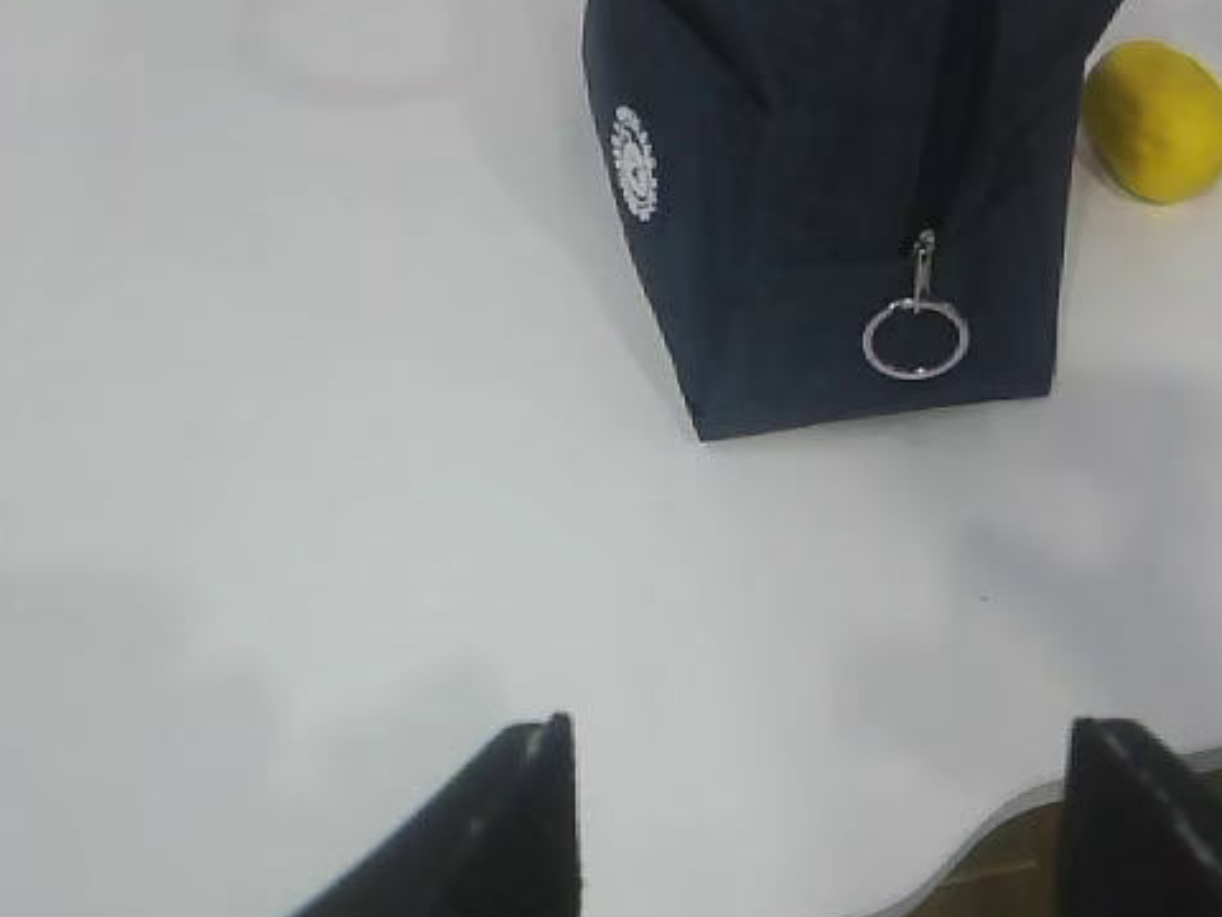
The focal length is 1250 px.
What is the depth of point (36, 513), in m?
0.349
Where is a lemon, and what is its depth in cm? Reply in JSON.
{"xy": [1162, 120], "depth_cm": 43.1}
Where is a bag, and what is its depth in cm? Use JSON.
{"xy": [833, 95], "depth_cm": 28.6}
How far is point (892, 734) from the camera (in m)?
0.321
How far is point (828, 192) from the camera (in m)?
0.303
